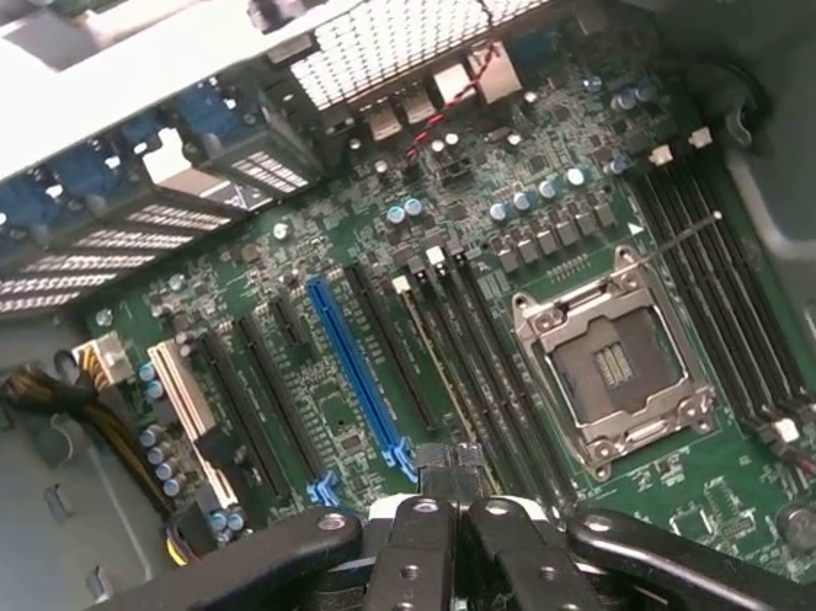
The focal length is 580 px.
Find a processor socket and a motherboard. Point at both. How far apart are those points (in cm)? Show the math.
Processor socket: at (621, 378), depth ≈ 28.5 cm
Motherboard: at (537, 282), depth ≈ 28.6 cm
Gap across the image ≈ 6.4 cm
Depth gap = 28.6 - 28.5 = 0.1 cm
Total distance = sqrt(gap across the image^2 + depth gap^2) = sqrt(6.4^2 + 0.1^2) = 6.4 cm
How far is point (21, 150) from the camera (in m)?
0.137
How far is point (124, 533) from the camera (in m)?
0.261
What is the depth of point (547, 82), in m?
0.284
